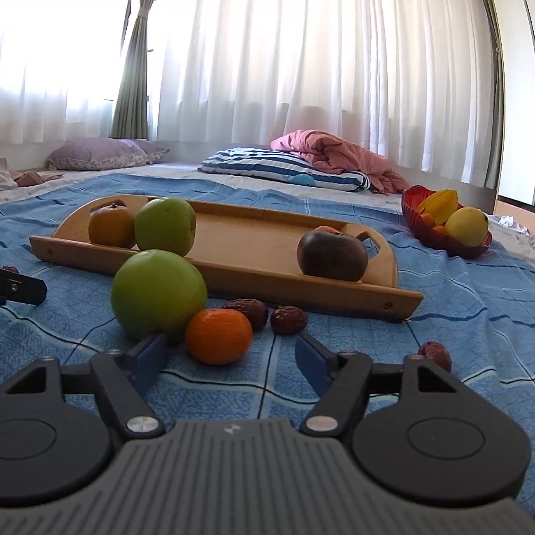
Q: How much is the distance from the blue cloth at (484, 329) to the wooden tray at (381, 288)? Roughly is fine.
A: Close to 11 centimeters.
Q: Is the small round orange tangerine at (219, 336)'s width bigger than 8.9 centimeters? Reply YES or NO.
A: NO
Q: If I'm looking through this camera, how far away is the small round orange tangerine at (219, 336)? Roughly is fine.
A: I'd estimate 16 centimeters.
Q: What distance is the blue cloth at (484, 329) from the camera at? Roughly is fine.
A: The depth is 19 centimeters.
